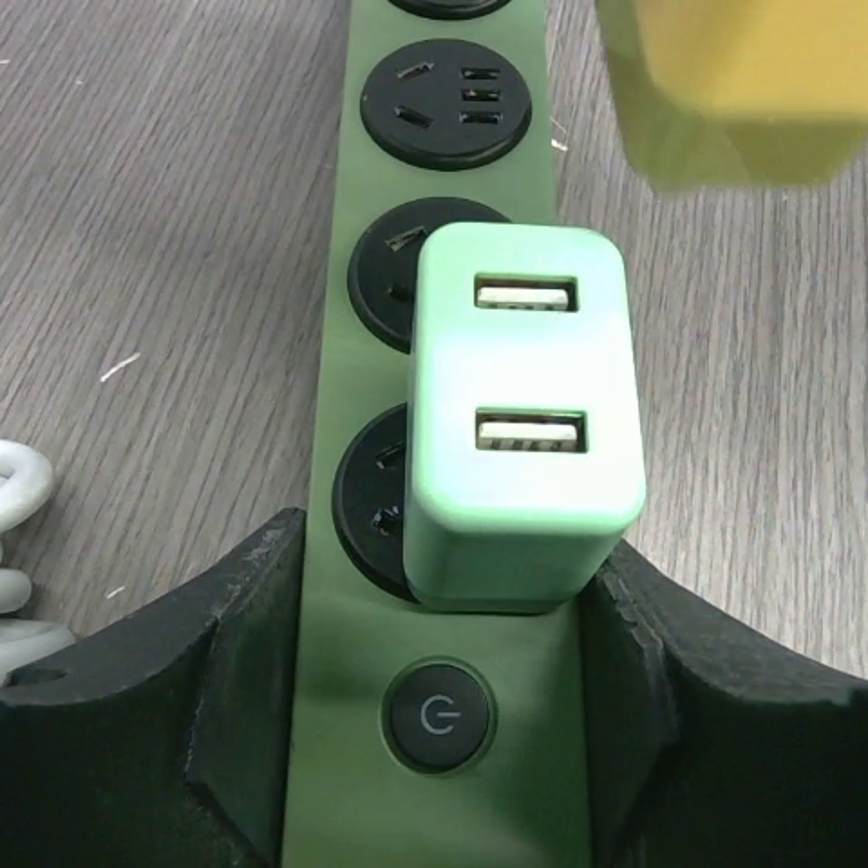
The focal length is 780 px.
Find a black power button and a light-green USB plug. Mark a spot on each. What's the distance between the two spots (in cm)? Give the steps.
Black power button: at (440, 704), depth ≈ 11.2 cm
Light-green USB plug: at (525, 462), depth ≈ 8.5 cm
Difference across the image ≈ 3.7 cm
Depth difference = 11.2 − 8.5 = 2.7 cm
Straight-line distance = √(difference across the image² + depth difference²) = √(3.7² + 2.7²) = 4.6 cm
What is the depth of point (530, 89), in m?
0.164
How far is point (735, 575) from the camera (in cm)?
16.6
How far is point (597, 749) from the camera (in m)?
0.110
